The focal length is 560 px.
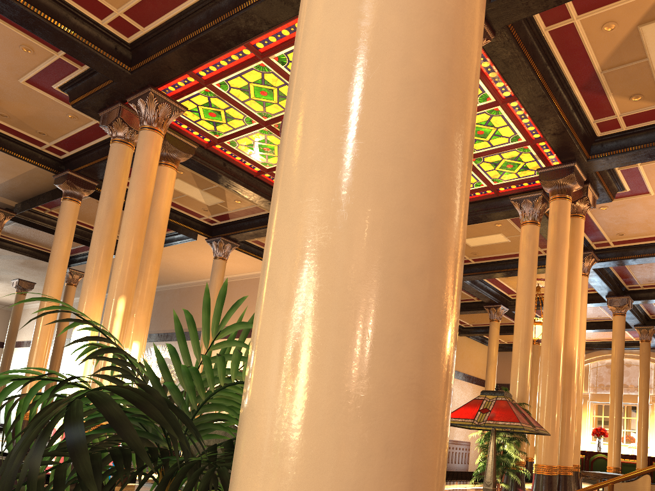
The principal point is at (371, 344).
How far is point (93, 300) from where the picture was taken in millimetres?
8509

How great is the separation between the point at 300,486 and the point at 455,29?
0.76 metres

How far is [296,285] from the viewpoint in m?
0.83

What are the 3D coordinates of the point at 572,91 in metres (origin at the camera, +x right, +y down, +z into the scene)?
(2.82, -3.60, 7.92)

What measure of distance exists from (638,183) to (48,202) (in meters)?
13.8

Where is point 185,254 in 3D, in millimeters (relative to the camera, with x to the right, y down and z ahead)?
(-6057, -2903, 17974)

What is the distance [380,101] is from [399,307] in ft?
1.05

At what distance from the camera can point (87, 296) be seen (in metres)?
8.49

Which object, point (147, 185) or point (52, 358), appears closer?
point (147, 185)

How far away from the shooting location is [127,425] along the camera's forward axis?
0.95 metres

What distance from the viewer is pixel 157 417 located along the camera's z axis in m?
0.99

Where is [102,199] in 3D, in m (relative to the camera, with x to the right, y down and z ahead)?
(-4.27, -2.28, 8.76)

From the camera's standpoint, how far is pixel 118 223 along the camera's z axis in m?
8.87

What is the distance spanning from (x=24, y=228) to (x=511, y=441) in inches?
610

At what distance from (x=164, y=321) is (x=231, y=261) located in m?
5.42

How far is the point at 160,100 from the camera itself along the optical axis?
27.6 feet

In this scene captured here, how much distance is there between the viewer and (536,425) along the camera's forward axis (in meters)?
1.98

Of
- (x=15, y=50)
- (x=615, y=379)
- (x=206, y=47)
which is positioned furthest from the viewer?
(x=615, y=379)

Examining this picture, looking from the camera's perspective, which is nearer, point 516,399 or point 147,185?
point 147,185

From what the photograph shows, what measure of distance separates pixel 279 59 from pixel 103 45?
241cm

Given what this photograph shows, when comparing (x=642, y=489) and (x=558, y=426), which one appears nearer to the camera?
(x=558, y=426)

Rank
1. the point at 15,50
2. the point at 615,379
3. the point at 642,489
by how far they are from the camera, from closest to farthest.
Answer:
1. the point at 15,50
2. the point at 642,489
3. the point at 615,379

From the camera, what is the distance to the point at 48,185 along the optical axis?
44.1 feet
